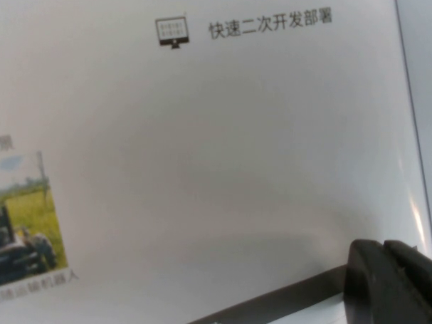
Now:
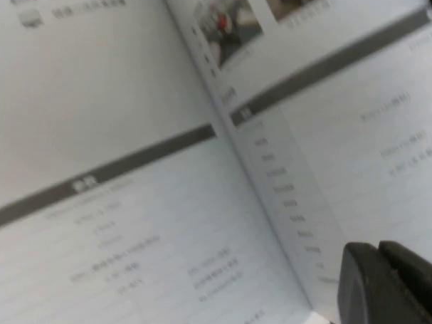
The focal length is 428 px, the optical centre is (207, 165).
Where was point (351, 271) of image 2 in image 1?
on the gripper
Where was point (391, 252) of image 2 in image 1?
on the gripper
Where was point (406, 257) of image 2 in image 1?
on the gripper
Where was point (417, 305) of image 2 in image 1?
on the gripper
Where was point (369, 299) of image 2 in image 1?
on the gripper
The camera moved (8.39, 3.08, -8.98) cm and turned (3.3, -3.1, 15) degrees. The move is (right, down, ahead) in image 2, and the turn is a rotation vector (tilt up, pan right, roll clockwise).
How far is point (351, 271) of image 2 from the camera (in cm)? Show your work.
In image 1: it moves with the camera, so can't triangulate
Depth ≈ 10.3 cm
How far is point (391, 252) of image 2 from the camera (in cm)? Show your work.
In image 1: it moves with the camera, so can't triangulate
Depth ≈ 10.3 cm
